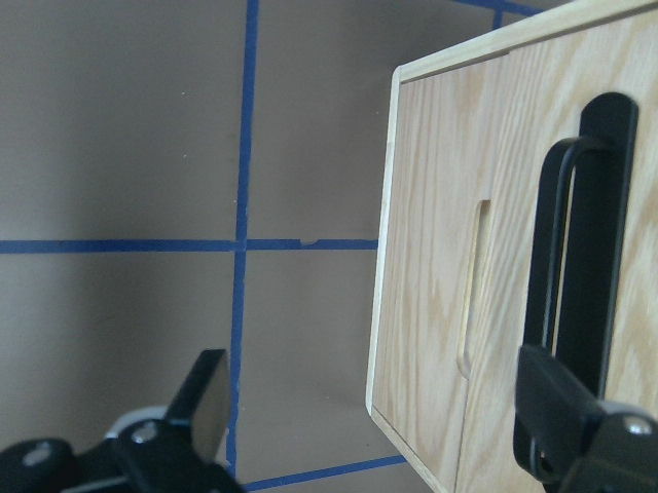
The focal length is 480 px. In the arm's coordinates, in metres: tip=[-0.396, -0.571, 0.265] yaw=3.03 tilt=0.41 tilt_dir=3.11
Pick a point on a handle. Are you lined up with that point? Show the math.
Handle: at (580, 278)
Where the gripper would land: (228, 240)
Offset right in the image ≈ 0.125 m
Offset up in the image ≈ 0.008 m (as if seen from straight overhead; perspective puts the point's pixel below the landing spot)
Image right, in the arm's axes = (cos(yaw), sin(yaw)) = (cos(3.03), sin(3.03)) = (-0.994, 0.111)
Image up, in the arm's axes = (-sin(yaw), cos(yaw)) = (-0.111, -0.994)
Move = offset right · image right + offset up · image up = 0.125 · (-0.994, 0.111) + 0.008 · (-0.111, -0.994) = (-0.125, 0.006) m
New position = tip + move = (-0.396, -0.571) + (-0.125, 0.006) = (-0.521, -0.565) m
Distance to move = √((-0.125)² + 0.006²) = 0.125 m
Lined up (within 0.02 m)? 0.125 ≥ 0.02, so no
